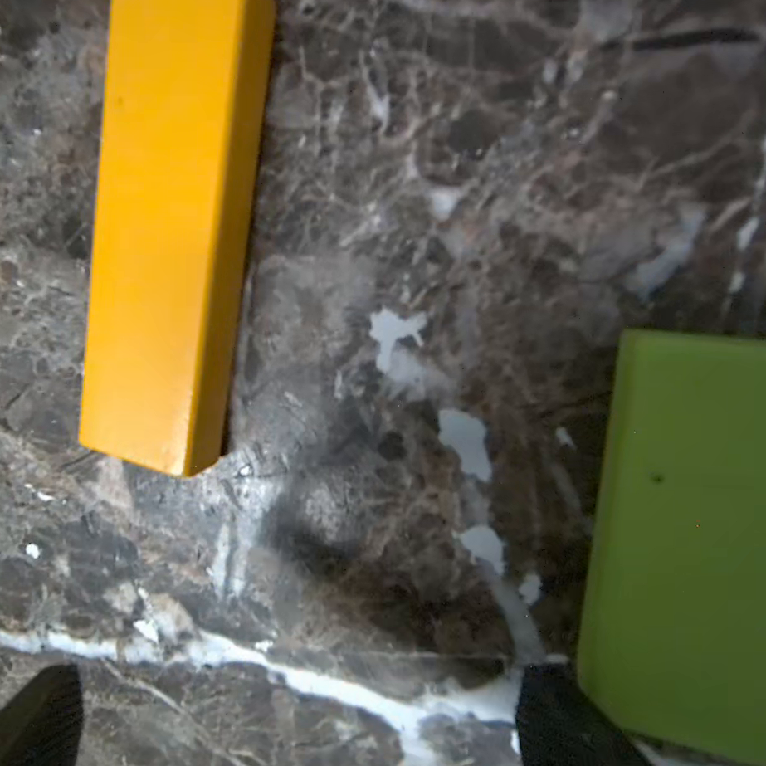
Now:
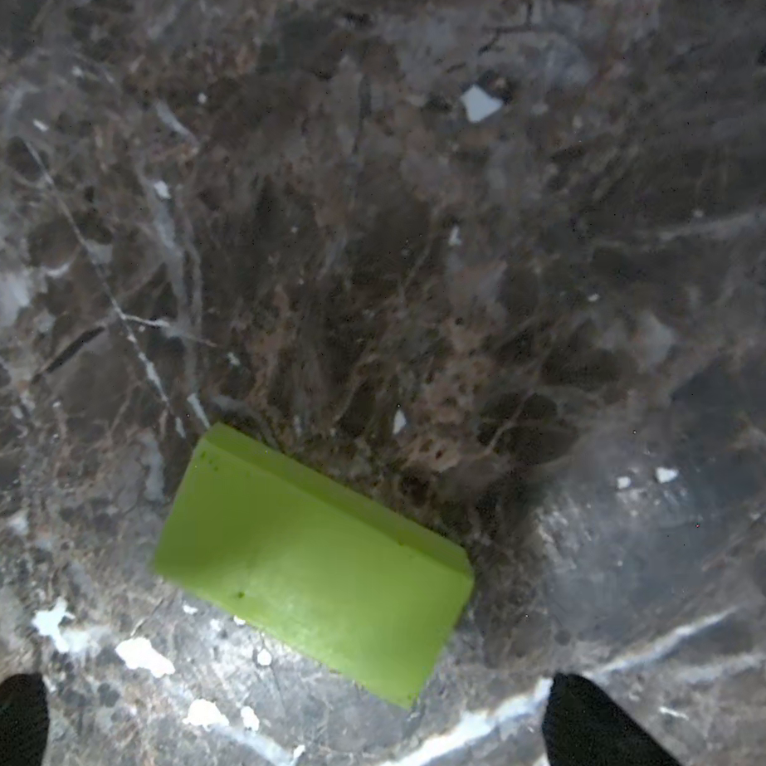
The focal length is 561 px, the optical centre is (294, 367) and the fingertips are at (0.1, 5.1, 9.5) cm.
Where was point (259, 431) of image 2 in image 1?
out of view
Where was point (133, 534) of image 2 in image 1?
[569, 309]
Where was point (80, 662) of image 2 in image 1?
[390, 393]
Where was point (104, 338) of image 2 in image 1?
[750, 53]
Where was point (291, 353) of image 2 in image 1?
out of view
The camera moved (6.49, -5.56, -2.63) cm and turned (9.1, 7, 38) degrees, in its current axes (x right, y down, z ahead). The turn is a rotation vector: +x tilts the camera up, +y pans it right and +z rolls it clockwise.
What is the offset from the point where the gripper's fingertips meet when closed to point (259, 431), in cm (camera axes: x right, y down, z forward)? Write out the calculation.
In image 1: out of view, so can't triangulate
Depth ≈ 12.6 cm
Right of the camera = (x - centre x) * depth / focal length = (259 - 294) * 12.6 / 561 = -0.8 cm
Down from the camera = (y - centre y) * depth / focal length = (431 - 367) * 12.6 / 561 = 1.4 cm
Offset = (right, down, depth) - fingertips = (-0.8, 1.4, 12.6) - (0.1, 5.1, 9.5) = (-0.9, -3.7, 3.1) cm
Would the fingertips close on that exact spot? no
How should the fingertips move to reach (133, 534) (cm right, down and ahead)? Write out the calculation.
In image 1: (569, 309)
Lens distortion: small
Without the rotation = (569, 309) rotated by (-9.1, -7, -38) degrees = (428, 268)
Disparity in x = 428 - 133 = 295 px
Pixels from centre = 428 - 294 = 134 px
Depth = (focal length * move right - pixels from centre * move ahead) / disparity = (561 * 6.49 - 134 * (-2.63)) / 295 = (3640.89 - (-352.42)) / 295 = 3993.31 / 295 = 13.5 cm
Right of the camera ≈ -3.9 cm
Down from the camera ≈ 3.7 cm
Offset = (right, down, depth) - fingertips = (-3.9, 3.7, 13.5) - (0.1, 5.1, 9.5) = (-4.0, -1.4, 4.0) cm
Would the fingertips close on that exact spot? no
